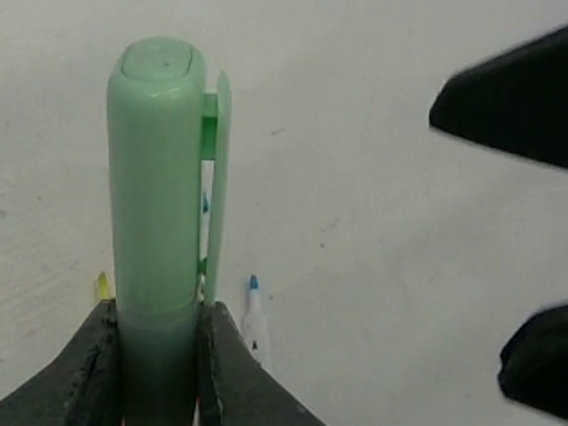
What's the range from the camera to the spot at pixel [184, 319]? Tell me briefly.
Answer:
The spot at pixel [184, 319] is at a depth of 11.7 centimeters.
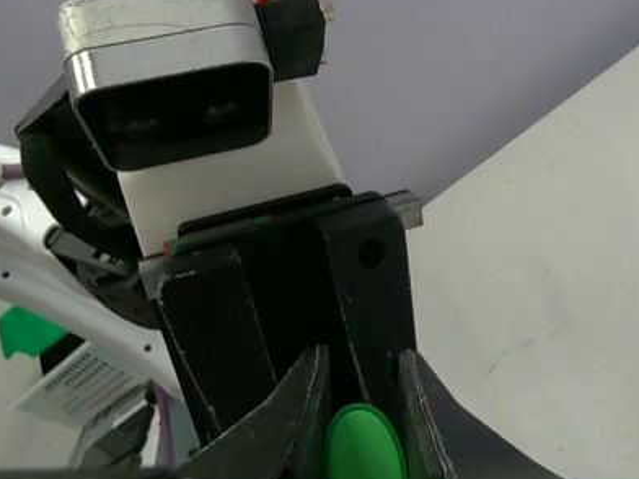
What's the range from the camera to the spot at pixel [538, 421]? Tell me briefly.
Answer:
The spot at pixel [538, 421] is at a depth of 42.1 centimeters.
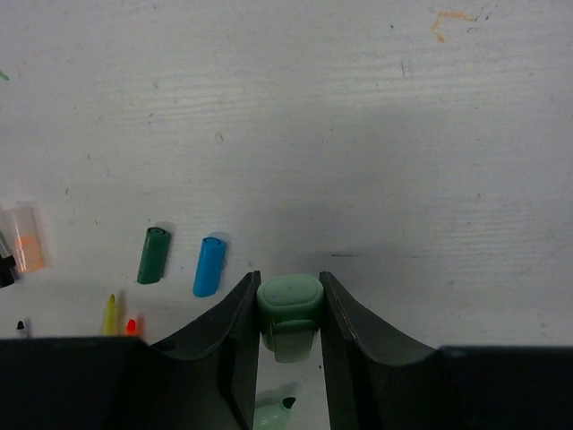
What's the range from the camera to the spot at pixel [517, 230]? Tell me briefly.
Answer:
The spot at pixel [517, 230] is at a depth of 15.2 centimeters.
